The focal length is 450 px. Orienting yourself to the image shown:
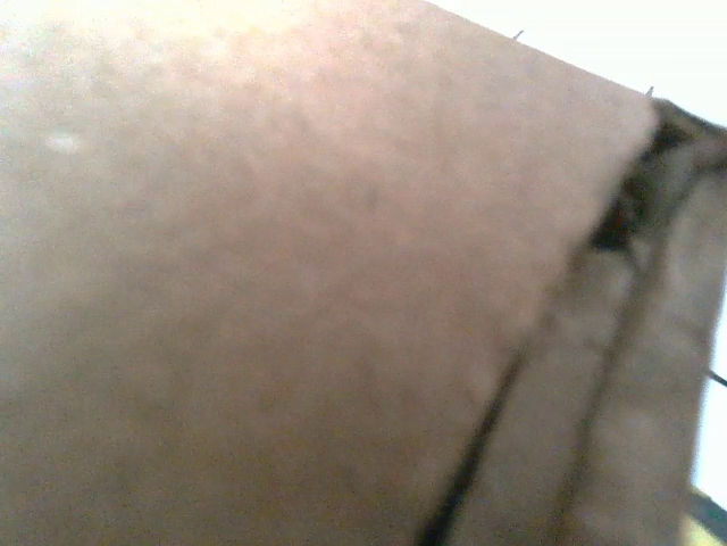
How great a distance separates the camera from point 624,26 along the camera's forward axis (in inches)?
12.78

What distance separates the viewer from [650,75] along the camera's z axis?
314 mm

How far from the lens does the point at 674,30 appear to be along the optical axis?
0.310 m

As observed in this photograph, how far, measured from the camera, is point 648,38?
0.321m

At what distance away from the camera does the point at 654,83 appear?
0.309 meters

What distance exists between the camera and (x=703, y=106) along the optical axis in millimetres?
302

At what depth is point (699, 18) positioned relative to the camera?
30.0cm

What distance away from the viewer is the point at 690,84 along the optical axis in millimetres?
314
